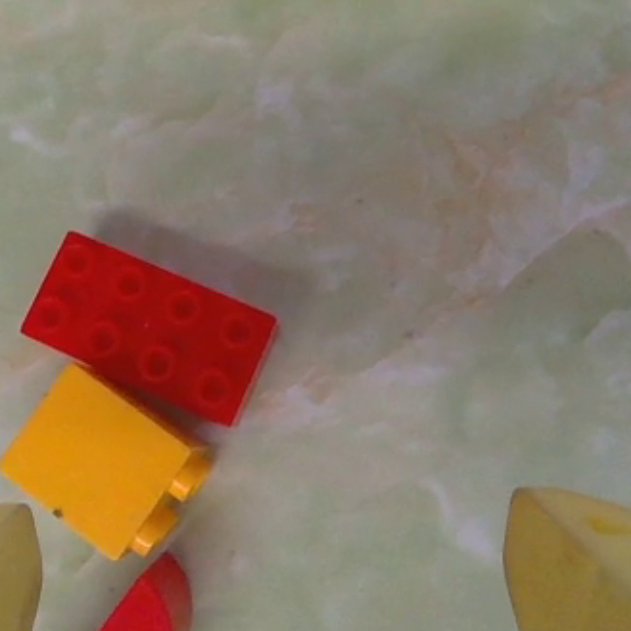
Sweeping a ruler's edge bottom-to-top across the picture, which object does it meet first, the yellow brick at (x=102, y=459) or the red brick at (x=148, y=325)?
The yellow brick
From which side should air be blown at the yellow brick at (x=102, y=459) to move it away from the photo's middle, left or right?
Right
